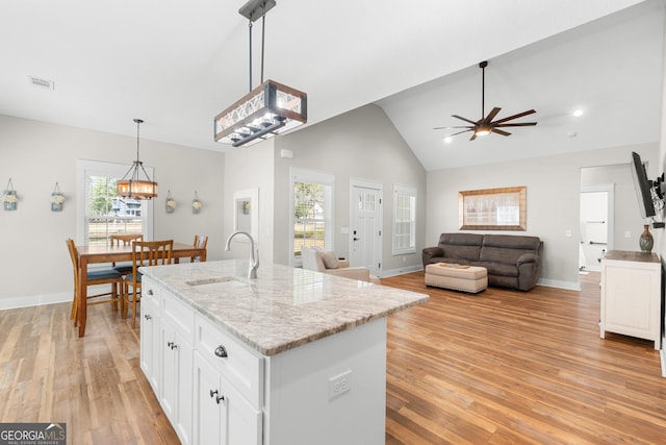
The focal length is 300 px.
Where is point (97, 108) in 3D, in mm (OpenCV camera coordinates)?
(-3042, -1464, 3902)

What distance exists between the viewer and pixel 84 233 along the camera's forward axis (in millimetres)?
4785

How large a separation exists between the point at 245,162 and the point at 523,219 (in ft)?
19.3

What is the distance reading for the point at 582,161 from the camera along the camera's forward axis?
577 cm

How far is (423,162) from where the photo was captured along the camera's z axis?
25.7ft

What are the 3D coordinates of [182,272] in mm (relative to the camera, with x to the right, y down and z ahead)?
(-1111, 369, 2234)

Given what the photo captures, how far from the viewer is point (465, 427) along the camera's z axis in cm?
188

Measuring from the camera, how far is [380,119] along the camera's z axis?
22.1 ft

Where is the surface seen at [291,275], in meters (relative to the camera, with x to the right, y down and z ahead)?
(-0.30, 0.39, 2.23)

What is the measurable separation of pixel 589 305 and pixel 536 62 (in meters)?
3.81

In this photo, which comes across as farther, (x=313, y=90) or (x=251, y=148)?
(x=251, y=148)

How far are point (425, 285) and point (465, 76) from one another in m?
3.87

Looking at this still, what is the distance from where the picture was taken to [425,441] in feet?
5.78

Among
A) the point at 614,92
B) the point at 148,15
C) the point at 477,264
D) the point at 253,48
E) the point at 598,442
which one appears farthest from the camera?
the point at 477,264

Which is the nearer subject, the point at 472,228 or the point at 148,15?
the point at 148,15

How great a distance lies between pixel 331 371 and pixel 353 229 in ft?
16.4

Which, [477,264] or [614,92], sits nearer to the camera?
[614,92]

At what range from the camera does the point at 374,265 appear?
659cm

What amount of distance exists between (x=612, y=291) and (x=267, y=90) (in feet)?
13.2

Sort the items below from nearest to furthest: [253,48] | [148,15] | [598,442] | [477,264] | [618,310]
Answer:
[598,442]
[148,15]
[253,48]
[618,310]
[477,264]

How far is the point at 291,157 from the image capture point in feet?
16.9

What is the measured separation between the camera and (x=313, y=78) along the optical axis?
9.84 feet

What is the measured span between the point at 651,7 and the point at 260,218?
5741 millimetres
